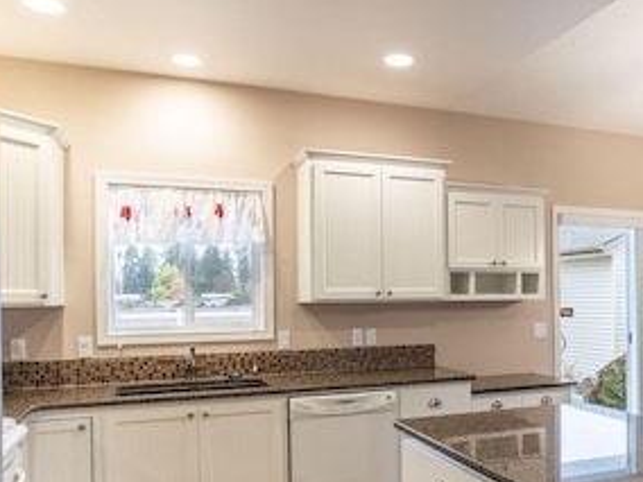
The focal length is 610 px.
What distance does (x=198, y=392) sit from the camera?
11.0 ft

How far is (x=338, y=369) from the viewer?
4.04m

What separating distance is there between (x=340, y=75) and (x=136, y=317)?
1.87 m

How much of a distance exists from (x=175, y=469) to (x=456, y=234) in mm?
2203

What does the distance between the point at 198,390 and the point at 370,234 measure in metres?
1.36

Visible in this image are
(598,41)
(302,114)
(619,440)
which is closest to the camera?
(619,440)

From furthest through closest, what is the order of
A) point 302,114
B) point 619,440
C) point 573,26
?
point 302,114 → point 573,26 → point 619,440

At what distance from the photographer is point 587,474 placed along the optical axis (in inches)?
57.5

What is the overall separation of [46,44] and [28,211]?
0.88m

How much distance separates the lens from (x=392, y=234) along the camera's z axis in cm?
392

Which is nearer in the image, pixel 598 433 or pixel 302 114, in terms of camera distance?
pixel 598 433

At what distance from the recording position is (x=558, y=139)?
463cm

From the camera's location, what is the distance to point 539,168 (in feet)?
15.0

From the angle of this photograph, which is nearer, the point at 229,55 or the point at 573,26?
the point at 573,26

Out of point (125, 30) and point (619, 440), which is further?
point (125, 30)

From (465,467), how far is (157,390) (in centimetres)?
222

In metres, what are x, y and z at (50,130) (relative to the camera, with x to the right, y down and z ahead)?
(-1.33, -0.54, 3.62)

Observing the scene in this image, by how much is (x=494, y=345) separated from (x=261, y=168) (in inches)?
80.5

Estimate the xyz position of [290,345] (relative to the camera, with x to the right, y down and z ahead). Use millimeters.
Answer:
(-161, 682, 4021)

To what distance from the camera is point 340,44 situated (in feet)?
11.2

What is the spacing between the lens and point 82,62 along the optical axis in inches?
153

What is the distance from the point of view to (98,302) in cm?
380

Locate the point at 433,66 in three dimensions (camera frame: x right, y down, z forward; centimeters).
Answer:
(68, -100, 364)
